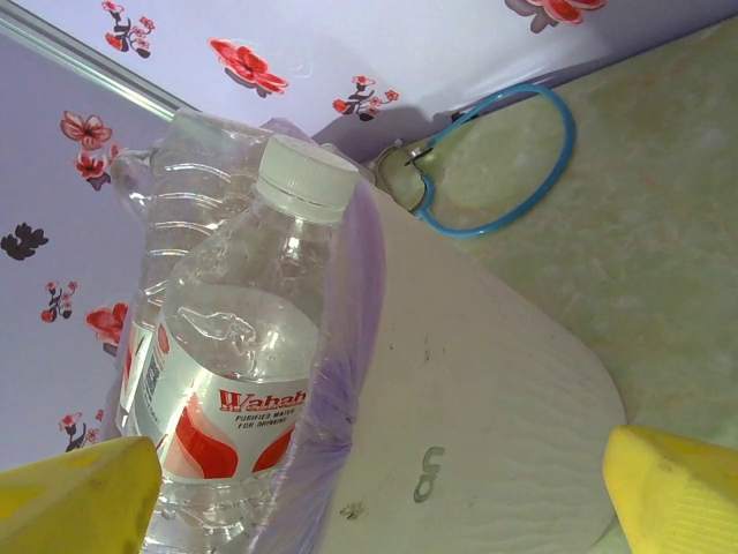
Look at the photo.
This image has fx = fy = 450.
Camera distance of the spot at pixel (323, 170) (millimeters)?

151 millimeters

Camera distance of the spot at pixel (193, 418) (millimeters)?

150 millimeters

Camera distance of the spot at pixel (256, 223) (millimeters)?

159 millimeters

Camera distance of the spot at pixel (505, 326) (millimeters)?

242 millimeters

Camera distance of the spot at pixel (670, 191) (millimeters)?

374 millimeters

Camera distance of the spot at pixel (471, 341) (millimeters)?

209 millimeters

